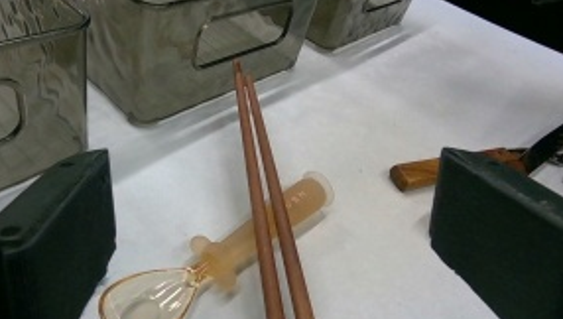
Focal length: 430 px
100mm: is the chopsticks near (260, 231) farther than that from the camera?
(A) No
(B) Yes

B

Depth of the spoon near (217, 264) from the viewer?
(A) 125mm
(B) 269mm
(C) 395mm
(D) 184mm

D

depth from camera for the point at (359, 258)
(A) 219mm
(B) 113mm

A

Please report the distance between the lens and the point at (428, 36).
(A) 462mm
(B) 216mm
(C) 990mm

A

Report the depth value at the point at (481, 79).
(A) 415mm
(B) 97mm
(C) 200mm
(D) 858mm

A

